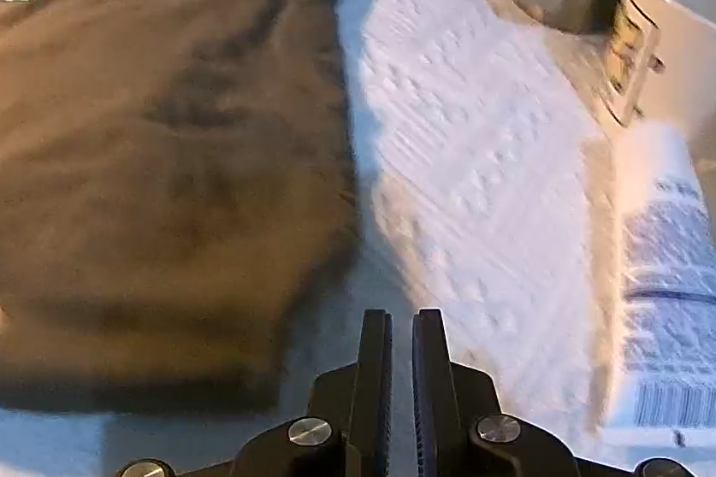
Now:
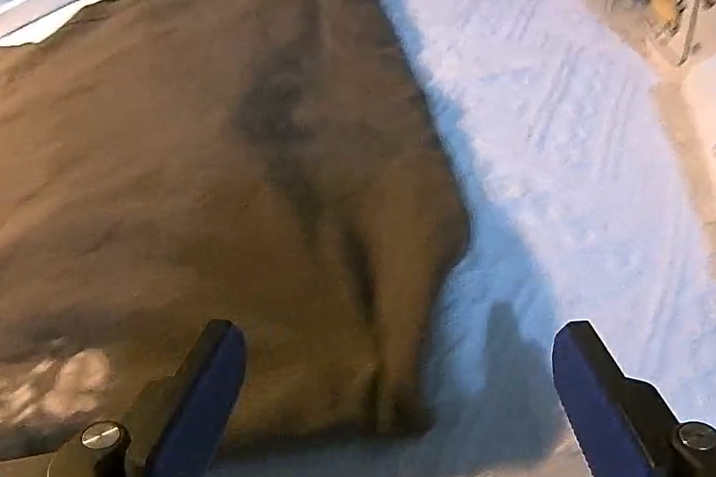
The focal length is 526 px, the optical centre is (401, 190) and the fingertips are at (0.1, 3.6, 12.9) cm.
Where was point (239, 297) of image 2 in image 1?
[131, 264]
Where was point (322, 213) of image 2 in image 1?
[223, 195]
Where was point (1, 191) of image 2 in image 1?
out of view
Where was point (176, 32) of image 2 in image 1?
[144, 10]
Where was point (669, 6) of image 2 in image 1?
[617, 62]
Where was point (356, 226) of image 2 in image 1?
[248, 219]
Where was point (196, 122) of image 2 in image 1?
[138, 97]
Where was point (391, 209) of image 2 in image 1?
[287, 204]
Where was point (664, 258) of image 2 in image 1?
[542, 327]
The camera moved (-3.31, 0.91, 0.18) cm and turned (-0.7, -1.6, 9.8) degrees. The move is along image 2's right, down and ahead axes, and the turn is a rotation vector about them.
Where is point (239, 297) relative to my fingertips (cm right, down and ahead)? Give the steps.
Same point in image 1: (131, 264)
Lens distortion: too large to triangulate
Estimated depth: about 16.3 cm
Right of the camera: about -5.3 cm
Down from the camera: about 3.5 cm
From the fingertips = (right, down, depth) - fingertips = (-5.3, 3.5, 16.3) - (0.1, 3.6, 12.9) = (-5.4, -0.1, 3.4) cm
Between the fingers? no
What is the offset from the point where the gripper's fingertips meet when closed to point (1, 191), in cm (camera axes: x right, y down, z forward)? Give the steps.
Same point in image 1: out of view, so can't triangulate
Estimated depth: about 21.9 cm
Right of the camera: about -21.2 cm
Down from the camera: about 0.0 cm
From the fingertips = (right, down, depth) - fingertips = (-21.2, 0.0, 21.9) - (0.1, 3.6, 12.9) = (-21.3, -3.6, 9.0) cm
Between the fingers? no
